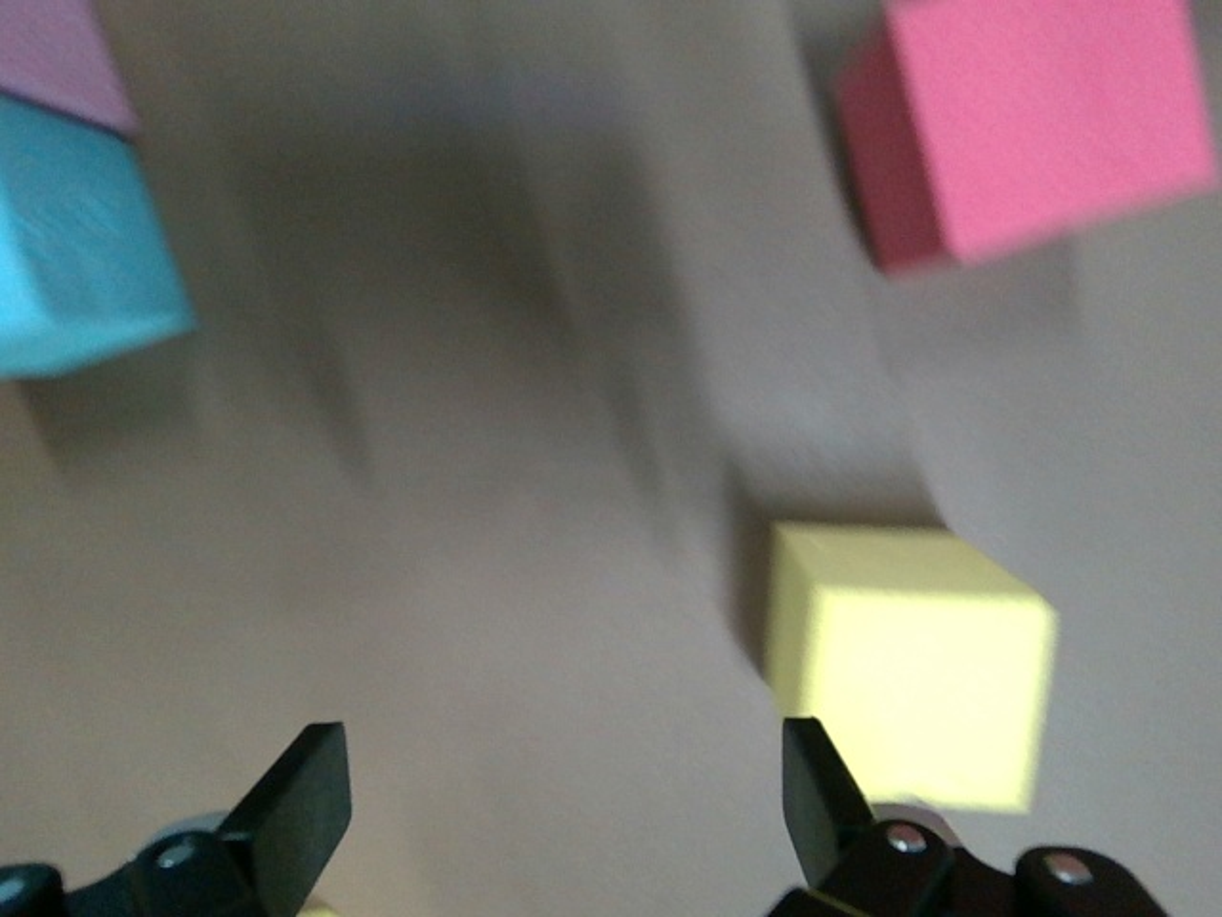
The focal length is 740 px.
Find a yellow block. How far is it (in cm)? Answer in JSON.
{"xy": [907, 663], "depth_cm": 18.9}
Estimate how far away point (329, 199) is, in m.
0.239
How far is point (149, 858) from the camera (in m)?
0.101
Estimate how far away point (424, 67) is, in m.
0.230
